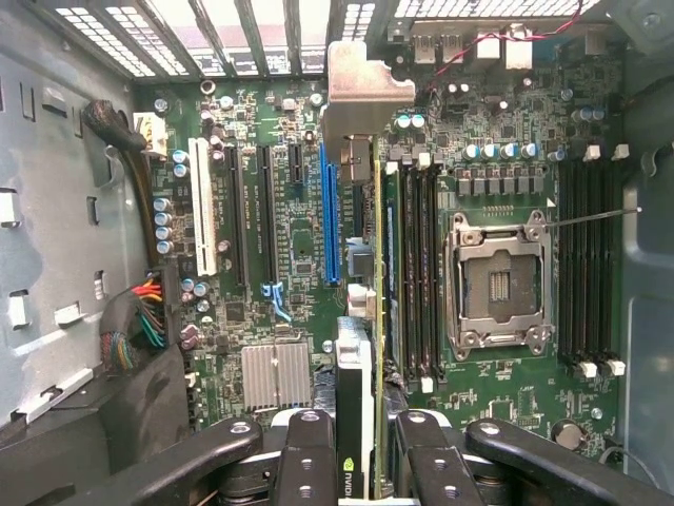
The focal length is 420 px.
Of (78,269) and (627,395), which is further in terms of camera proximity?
(627,395)

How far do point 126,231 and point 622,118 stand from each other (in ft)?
1.100

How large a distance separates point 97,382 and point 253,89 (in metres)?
0.194

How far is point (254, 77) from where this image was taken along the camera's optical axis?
263mm

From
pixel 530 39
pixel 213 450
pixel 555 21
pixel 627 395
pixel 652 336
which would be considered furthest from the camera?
pixel 627 395

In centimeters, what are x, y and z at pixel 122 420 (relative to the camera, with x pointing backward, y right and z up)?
(-17.8, -9.3, -7.0)

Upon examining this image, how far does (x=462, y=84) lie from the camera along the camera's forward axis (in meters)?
0.265

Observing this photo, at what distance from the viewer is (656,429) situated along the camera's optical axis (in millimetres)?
279

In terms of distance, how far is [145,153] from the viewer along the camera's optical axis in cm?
24.9

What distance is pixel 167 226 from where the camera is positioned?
0.885 feet

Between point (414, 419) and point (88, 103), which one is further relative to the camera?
point (88, 103)

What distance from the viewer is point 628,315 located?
11.45 inches

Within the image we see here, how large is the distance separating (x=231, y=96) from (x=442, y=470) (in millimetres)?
254

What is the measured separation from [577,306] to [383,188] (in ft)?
0.530

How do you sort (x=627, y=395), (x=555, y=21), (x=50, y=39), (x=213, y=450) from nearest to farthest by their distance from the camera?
(x=213, y=450)
(x=50, y=39)
(x=555, y=21)
(x=627, y=395)

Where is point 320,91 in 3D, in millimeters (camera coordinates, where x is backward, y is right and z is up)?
(-271, -10, 109)

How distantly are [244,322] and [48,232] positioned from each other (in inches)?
5.24

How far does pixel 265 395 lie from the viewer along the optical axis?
282mm

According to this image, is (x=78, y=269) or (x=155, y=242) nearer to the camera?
(x=78, y=269)

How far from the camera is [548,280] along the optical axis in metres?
0.290

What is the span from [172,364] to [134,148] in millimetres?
123

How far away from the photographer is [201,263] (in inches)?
10.36

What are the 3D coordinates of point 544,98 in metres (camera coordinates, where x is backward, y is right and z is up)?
(-0.280, 0.142, 0.109)
